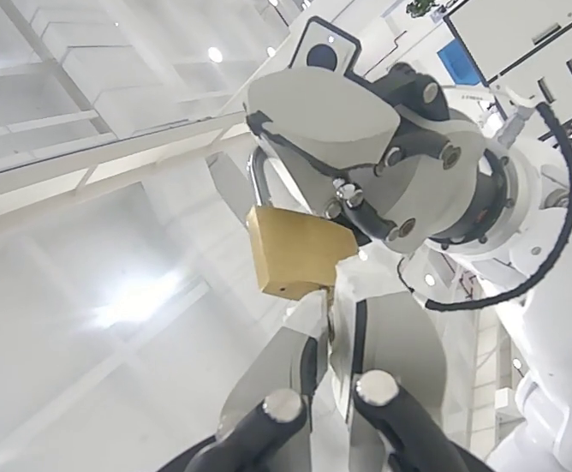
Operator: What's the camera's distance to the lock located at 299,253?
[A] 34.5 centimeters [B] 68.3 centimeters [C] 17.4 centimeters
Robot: C
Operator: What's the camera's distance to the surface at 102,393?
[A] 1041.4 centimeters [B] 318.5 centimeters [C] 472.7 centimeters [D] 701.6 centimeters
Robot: B
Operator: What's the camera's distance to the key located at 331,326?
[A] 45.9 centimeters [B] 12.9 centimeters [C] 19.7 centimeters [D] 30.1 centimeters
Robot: B
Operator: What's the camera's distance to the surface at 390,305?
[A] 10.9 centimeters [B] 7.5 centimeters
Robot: A
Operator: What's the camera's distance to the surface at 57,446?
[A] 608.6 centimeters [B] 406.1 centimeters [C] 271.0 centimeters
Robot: C
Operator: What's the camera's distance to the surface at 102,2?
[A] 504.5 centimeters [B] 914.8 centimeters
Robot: A
